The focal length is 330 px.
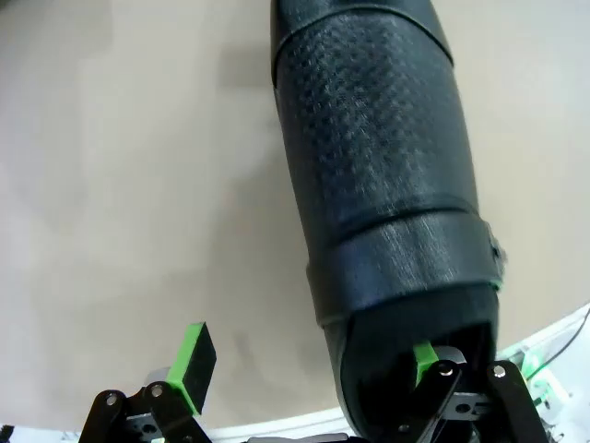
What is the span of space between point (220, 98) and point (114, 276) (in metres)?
0.118

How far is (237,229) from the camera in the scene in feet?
0.570

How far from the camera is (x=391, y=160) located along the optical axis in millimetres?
99

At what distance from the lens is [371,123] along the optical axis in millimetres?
102

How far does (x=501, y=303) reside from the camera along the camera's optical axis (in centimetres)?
21.2

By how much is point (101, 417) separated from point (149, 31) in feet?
0.540

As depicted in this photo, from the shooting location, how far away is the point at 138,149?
154 mm

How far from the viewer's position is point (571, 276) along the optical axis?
0.214 m

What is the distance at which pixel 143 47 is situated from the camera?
5.36 inches

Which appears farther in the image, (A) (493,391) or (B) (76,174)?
(B) (76,174)

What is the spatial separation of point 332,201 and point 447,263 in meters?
0.040

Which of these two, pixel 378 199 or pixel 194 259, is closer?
pixel 378 199

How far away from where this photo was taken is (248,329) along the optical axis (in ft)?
0.644

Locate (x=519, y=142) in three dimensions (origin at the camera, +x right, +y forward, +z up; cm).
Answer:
(13.6, 17.1, 5.2)

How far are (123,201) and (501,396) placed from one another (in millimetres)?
186

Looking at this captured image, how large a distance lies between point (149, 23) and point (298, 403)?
0.848 feet

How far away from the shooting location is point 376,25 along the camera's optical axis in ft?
0.338

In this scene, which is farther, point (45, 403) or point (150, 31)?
point (45, 403)

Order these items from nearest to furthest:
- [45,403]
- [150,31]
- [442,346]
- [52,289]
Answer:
1. [442,346]
2. [150,31]
3. [52,289]
4. [45,403]

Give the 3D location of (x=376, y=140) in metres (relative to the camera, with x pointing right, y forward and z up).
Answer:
(0.024, 0.101, 0.027)

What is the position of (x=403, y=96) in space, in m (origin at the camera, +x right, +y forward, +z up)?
(0.035, 0.102, 0.044)

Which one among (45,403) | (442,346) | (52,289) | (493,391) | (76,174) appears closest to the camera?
(493,391)
